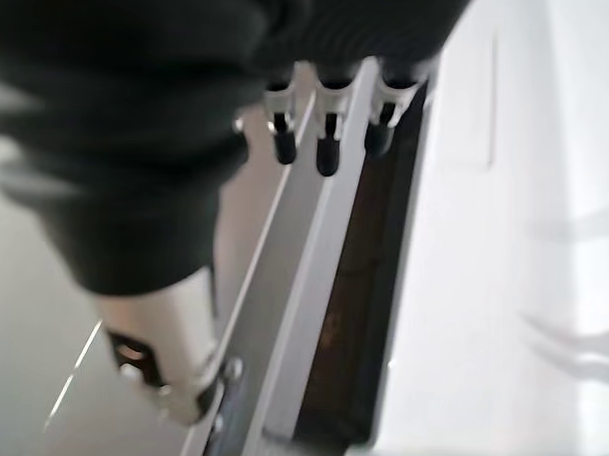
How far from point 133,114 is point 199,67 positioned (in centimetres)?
1.2

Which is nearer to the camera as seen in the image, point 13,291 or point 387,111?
point 387,111

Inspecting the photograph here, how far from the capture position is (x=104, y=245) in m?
0.058

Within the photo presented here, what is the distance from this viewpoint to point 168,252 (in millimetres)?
63

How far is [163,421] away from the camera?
0.588ft

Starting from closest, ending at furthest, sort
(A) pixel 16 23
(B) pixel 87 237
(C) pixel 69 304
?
(A) pixel 16 23 < (B) pixel 87 237 < (C) pixel 69 304

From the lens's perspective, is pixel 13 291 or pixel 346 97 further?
pixel 13 291

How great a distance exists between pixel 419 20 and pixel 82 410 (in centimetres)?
25.4

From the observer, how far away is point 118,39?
0.131ft

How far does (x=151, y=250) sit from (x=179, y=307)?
1.8cm

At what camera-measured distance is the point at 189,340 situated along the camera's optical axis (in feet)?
0.260

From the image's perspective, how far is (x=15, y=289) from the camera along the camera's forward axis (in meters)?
0.220

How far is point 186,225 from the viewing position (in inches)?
2.45

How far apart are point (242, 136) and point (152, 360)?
0.061 metres

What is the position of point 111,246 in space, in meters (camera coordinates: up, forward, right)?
(-0.004, 0.058, -0.037)

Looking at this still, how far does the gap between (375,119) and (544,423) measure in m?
0.261

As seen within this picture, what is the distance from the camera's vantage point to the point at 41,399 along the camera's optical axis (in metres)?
0.189

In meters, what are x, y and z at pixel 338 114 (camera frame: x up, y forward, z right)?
(0.056, 0.159, 0.017)

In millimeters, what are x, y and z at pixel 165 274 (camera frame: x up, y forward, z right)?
(-10, 66, -30)

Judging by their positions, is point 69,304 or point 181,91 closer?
point 181,91

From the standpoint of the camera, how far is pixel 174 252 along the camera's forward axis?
6.4 centimetres

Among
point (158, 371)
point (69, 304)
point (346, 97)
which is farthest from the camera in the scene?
point (69, 304)
